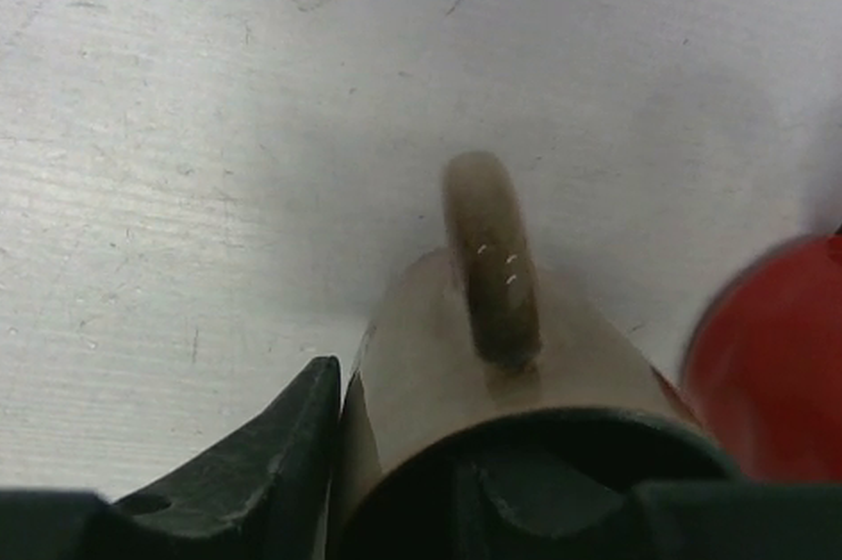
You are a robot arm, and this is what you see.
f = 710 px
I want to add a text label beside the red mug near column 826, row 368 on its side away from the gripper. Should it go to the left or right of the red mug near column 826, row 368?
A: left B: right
B
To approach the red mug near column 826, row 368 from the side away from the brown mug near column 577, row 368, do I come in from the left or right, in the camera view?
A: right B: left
A
